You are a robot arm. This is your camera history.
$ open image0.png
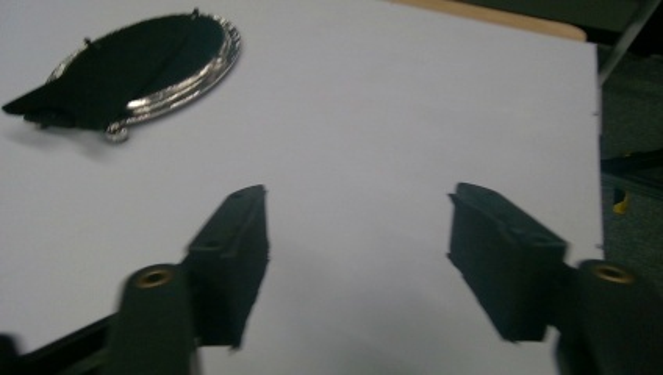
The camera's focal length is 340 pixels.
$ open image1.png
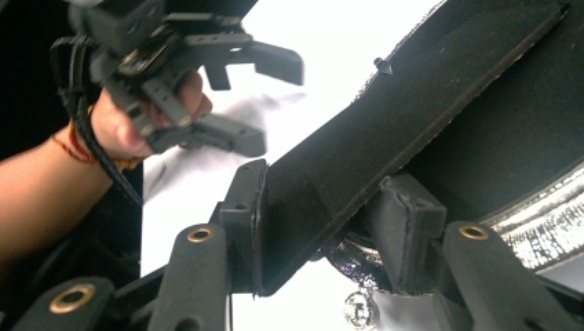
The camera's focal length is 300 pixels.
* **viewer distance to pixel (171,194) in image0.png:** 0.186 metres
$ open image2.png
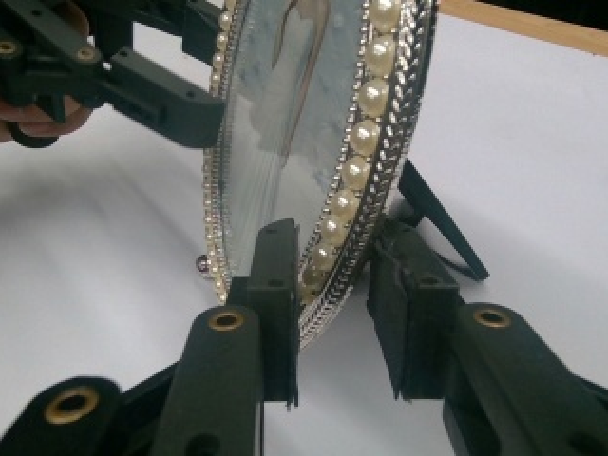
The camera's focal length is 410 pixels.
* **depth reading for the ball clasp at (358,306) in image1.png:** 0.114 metres
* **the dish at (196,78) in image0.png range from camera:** 0.250 metres
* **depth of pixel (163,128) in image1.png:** 0.183 metres
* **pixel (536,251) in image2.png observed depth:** 0.204 metres
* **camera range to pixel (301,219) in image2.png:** 0.128 metres
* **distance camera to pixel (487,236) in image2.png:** 0.212 metres
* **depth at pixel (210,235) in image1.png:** 0.068 metres
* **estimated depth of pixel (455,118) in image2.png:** 0.285 metres
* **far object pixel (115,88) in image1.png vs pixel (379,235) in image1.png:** Pixel (115,88) in image1.png
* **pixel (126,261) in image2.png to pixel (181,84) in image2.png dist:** 0.112 metres
